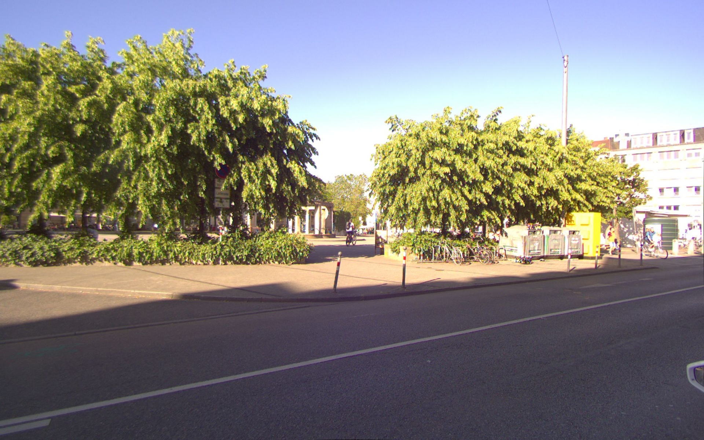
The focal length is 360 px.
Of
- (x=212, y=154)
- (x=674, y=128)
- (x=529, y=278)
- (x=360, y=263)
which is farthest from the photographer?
(x=674, y=128)

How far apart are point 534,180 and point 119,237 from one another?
18194mm

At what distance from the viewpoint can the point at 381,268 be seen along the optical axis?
495 inches

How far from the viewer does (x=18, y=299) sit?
745 centimetres

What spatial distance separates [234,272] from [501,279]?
8258mm

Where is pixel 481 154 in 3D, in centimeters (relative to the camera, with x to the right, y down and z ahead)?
(574, -297, 1637)

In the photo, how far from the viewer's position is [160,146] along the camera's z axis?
38.9 ft

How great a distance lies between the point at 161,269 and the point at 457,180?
40.2ft

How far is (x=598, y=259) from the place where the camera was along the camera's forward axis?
58.3 ft

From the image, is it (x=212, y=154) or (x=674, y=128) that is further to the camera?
(x=674, y=128)

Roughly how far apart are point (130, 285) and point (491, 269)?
1144 centimetres

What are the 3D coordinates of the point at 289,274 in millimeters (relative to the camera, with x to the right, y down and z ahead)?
(-1950, 1497, 10768)

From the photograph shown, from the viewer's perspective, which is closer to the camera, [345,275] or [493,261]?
[345,275]

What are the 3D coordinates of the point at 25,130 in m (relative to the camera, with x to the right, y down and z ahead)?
(-10.13, -2.73, 11.12)

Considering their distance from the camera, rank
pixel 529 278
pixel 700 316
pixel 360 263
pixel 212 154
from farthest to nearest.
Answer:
1. pixel 360 263
2. pixel 212 154
3. pixel 529 278
4. pixel 700 316

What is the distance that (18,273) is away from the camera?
986 centimetres

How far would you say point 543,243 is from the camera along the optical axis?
17.6 meters

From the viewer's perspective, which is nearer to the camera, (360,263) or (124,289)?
(124,289)

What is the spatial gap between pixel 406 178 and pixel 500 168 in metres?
4.55

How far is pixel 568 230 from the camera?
61.4 feet

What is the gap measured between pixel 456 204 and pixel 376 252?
504 centimetres

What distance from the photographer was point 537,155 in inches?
717

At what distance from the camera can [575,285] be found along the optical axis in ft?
33.2
